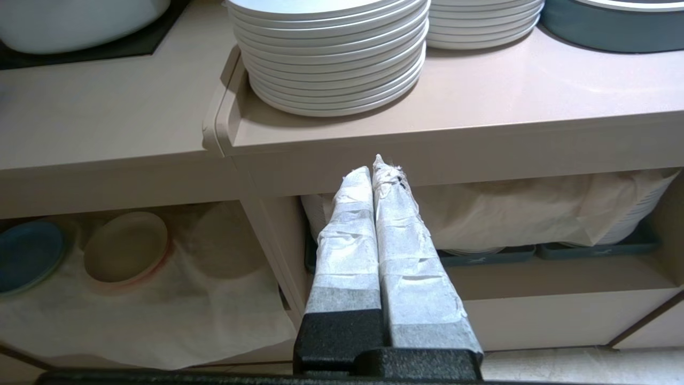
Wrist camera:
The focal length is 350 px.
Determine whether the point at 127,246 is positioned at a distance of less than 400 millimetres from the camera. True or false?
false

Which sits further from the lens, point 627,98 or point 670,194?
point 670,194

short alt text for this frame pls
Taped gripper facing counter with plate stacks

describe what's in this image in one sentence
A gripper with two fingers wrapped in whitish tape points toward a beige counter holding stacks of white plates, with open shelves underneath containing a couple of round dishes and some covered trays.

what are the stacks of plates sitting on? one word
Counter

